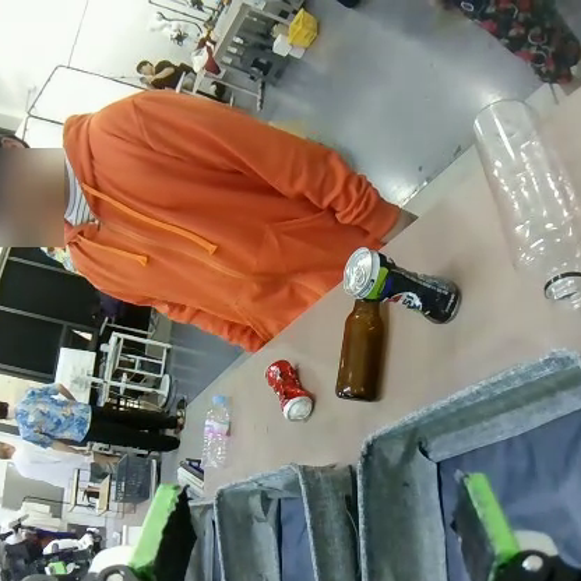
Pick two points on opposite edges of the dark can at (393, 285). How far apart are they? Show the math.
Physical size: about 14.1 cm
Edges: (345, 267), (457, 309)
Apparent size = sqrt((457 - 345)^2 + (309 - 267)^2) = 120 px
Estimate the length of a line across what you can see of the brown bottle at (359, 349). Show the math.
Physical size: about 5.3 cm
Edges: (342, 347), (381, 353)
Apparent size = sqrt((381 - 342)^2 + (353 - 347)^2) = 39 px
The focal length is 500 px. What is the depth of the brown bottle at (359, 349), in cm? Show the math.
Distance = focal length * physical size / apparent size = 500 * 5.3 / 39 = 67.9 cm
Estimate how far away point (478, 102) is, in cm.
195.0
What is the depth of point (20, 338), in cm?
555.5
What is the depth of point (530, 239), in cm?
48.8
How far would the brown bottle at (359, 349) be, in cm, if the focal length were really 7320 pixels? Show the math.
Distance = focal length * physical size / apparent size = 7320 * 5.3 / 39 = 994.8 cm
